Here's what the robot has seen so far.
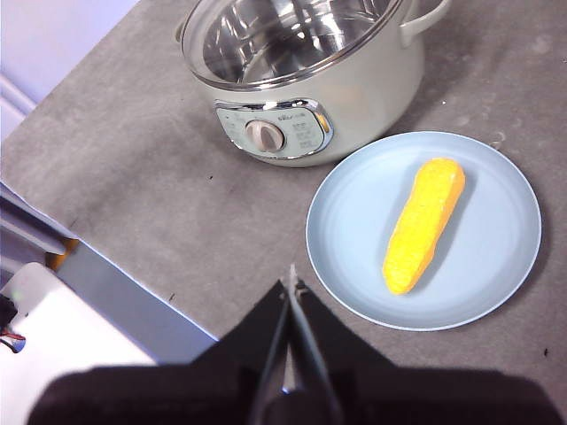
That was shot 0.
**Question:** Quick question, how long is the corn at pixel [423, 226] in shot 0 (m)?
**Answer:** 0.130 m.

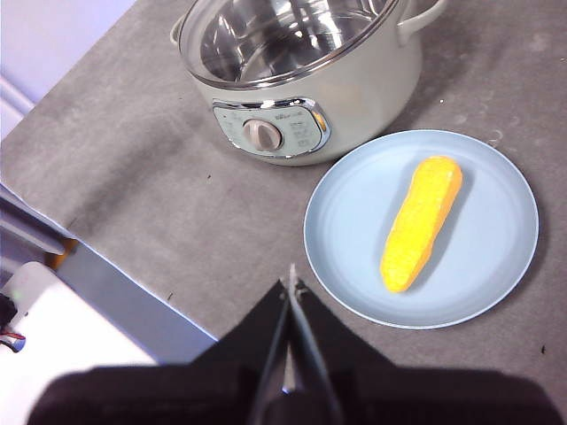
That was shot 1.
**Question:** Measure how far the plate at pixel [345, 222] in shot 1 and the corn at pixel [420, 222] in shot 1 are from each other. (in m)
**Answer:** 0.083 m.

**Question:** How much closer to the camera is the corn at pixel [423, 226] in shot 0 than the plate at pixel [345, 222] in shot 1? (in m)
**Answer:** 0.065 m.

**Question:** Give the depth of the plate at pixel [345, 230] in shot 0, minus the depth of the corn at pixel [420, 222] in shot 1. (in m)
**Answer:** 0.059 m.

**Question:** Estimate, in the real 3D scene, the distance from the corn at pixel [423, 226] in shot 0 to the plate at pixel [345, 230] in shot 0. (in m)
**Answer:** 0.084 m.

